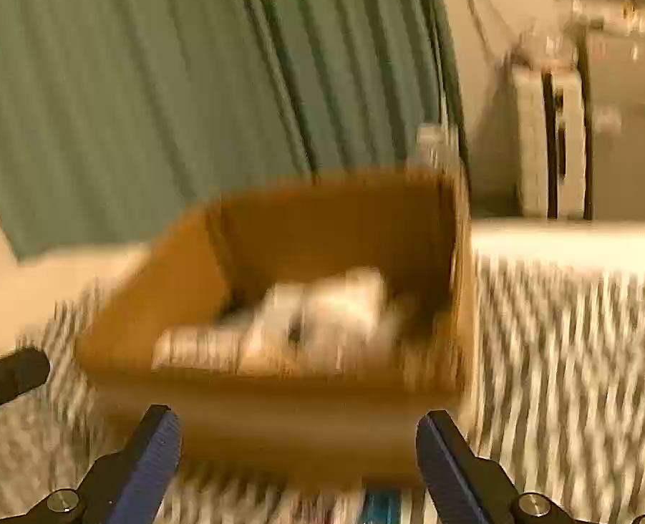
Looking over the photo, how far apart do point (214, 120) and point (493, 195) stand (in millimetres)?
1331

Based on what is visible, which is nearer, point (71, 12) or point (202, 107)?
point (71, 12)

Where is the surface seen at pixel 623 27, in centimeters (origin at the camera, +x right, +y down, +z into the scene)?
(108.6, -86.6, 114.5)

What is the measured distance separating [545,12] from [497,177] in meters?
0.843

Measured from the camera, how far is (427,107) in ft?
6.568

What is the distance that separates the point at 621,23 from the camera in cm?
116.3

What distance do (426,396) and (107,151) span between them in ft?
4.138

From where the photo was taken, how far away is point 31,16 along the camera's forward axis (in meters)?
0.876

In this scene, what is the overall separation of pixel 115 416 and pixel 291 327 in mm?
176

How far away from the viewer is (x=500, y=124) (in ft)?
6.129

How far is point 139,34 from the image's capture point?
1256 mm

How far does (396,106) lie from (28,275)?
70.02 inches

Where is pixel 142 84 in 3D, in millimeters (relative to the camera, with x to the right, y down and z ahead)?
(-590, -606, 1310)

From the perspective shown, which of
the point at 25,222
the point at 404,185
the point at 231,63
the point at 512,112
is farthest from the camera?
the point at 231,63

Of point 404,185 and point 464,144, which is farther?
point 464,144

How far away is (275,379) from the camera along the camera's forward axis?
22.6cm

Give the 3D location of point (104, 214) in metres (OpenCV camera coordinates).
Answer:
(-0.635, -0.150, 1.181)

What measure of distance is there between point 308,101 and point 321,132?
6.99 inches

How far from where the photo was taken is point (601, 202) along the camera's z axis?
4.901ft

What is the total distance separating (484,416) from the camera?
1.042 ft

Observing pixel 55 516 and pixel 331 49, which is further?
pixel 331 49

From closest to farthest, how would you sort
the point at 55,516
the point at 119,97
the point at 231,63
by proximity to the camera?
1. the point at 55,516
2. the point at 119,97
3. the point at 231,63

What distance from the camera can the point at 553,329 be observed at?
35.8 cm
